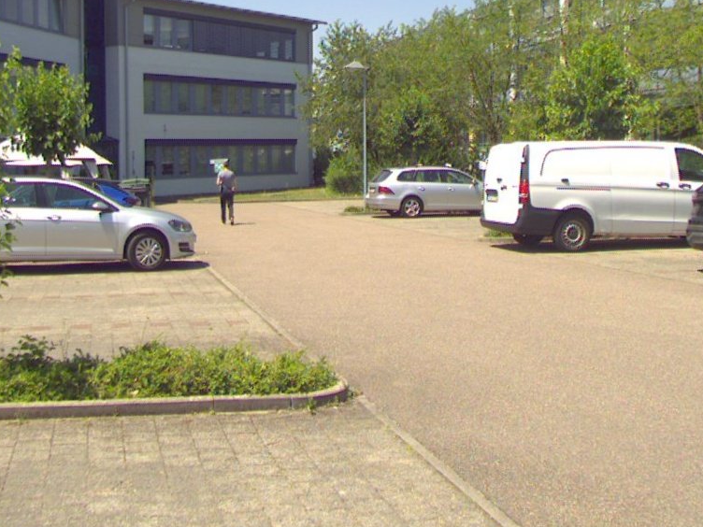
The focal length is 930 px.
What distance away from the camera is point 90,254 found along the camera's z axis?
14.0 m

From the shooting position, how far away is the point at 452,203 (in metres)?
27.5

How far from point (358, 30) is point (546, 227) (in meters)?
30.5

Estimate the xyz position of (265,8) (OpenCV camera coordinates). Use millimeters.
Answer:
(-4801, -13696, 50776)

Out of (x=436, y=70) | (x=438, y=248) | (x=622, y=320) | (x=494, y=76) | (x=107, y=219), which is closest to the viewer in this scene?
(x=622, y=320)

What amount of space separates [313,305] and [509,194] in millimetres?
7212

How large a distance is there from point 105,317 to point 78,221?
4740mm

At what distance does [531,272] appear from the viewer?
13.1 meters

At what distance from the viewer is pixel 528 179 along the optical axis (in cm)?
1609

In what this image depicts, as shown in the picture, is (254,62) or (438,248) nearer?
(438,248)

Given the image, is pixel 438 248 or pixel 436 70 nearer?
pixel 438 248

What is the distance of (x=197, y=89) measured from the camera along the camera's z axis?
4821 cm

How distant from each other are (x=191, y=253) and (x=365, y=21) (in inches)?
1151

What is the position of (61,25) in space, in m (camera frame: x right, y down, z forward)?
(-12.82, -10.05, 39.23)

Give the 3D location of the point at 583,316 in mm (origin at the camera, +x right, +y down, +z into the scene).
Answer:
(2273, 484, 9564)

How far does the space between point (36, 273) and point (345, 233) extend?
8590 millimetres

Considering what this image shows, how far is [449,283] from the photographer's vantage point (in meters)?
12.1

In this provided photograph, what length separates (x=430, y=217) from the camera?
85.9 ft

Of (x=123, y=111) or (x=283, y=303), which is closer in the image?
(x=283, y=303)

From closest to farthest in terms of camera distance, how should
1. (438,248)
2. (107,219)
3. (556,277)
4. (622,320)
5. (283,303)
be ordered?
(622,320), (283,303), (556,277), (107,219), (438,248)

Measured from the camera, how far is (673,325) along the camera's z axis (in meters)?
8.96

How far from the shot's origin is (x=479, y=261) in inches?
576

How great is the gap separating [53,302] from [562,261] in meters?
7.66
